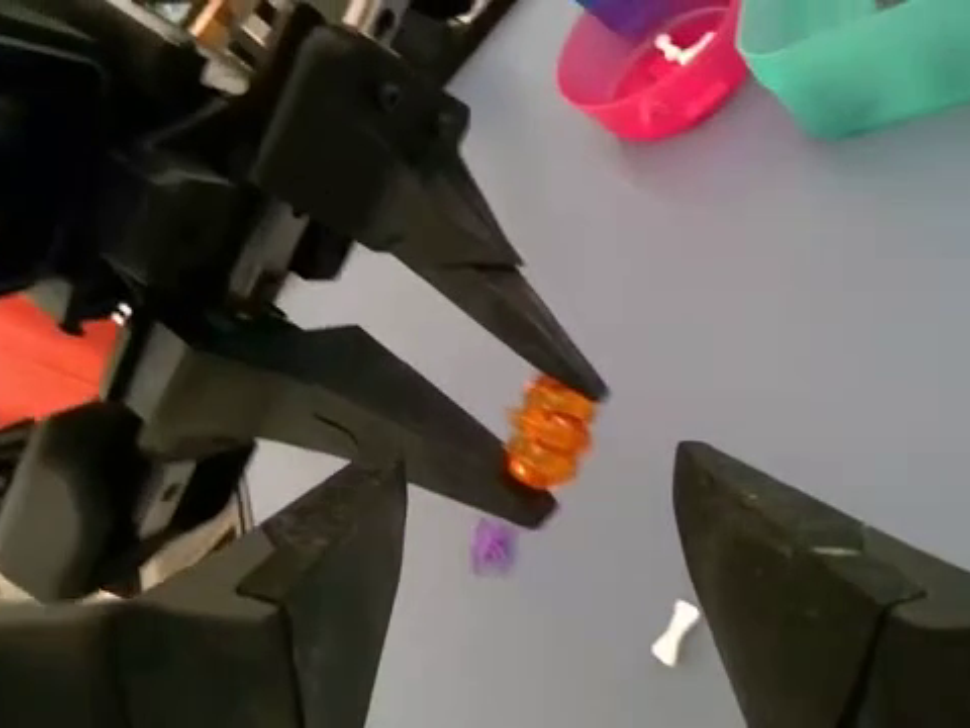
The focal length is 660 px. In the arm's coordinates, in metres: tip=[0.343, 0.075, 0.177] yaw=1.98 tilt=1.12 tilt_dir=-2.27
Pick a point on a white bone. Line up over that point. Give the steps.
White bone: pixel (663, 648)
Going straight down, the gripper lands at: (880, 637)
Error right in the image ≈ -0.078 m
Error up in the image ≈ 0.006 m
Image right, in the arm's axes = (cos(yaw), sin(yaw)) = (cos(1.98), sin(1.98)) = (-0.398, 0.917)
Image up, in the arm's axes = (-sin(yaw), cos(yaw)) = (-0.917, -0.398)
Move = error right · image right + error up · image up = -0.078 · (-0.398, 0.917) + 0.006 · (-0.917, -0.398) = (0.026, -0.074) m
New position = tip + move = (0.343, 0.075) + (0.026, -0.074) = (0.369, 0.001) m
Length of the move = √(0.026² + (-0.074)²) = 0.078 m
Lined up already (within 0.02 m)? 0.078 ≥ 0.02, so no
